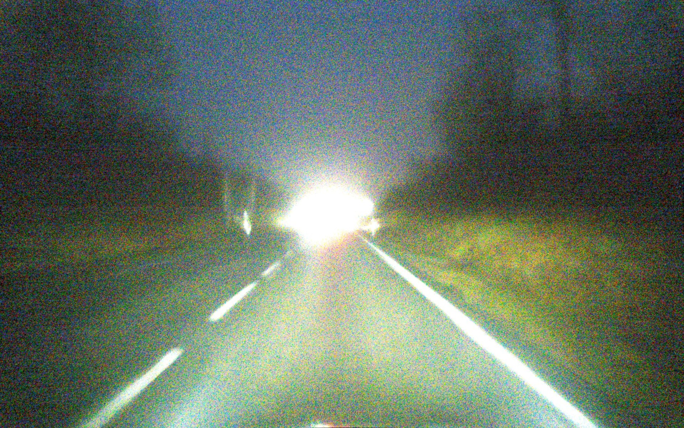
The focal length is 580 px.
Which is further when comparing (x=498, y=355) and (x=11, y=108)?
(x=11, y=108)

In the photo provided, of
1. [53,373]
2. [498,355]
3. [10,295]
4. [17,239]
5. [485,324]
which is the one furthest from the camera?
[17,239]

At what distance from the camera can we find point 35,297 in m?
10.3

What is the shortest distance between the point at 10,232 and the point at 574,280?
15.5 meters

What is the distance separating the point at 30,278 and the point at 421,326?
392 inches

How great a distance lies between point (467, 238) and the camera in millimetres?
26856

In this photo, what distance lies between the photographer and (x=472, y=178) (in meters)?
30.7

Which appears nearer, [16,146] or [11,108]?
[16,146]

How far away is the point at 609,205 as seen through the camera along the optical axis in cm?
1767

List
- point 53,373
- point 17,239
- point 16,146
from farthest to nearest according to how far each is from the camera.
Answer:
point 16,146 > point 17,239 > point 53,373

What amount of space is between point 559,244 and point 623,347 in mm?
10378

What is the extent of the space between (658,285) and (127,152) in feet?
89.2

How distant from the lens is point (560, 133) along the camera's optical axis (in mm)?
23456

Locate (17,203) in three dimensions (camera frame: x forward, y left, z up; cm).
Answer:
(1882, 1081, 21)

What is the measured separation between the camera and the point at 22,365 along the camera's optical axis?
5.84 meters

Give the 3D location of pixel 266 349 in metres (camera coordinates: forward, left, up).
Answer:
(6.47, 0.91, -1.49)

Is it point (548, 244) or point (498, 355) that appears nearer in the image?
point (498, 355)

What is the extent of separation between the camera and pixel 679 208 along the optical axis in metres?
13.8

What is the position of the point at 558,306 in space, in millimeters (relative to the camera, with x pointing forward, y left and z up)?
(11274, -4133, -1791)

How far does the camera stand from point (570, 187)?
787 inches

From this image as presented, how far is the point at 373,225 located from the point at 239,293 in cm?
3199

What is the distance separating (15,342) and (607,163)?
15.6 metres

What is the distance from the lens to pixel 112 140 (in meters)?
27.7
